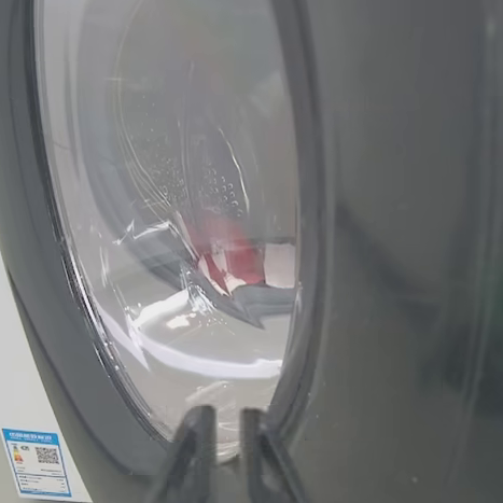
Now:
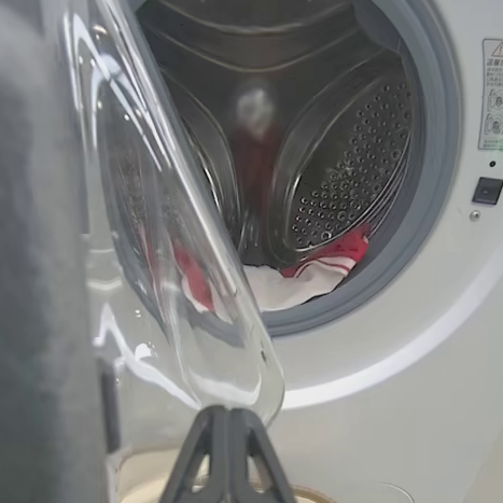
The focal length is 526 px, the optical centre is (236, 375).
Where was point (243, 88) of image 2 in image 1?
[264, 72]
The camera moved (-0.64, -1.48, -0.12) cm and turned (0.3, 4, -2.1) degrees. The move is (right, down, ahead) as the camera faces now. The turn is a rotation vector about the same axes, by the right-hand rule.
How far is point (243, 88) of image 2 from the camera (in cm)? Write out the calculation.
In image 1: (264, 72)
Lens distortion: too large to triangulate
Depth ~ 67.8 cm
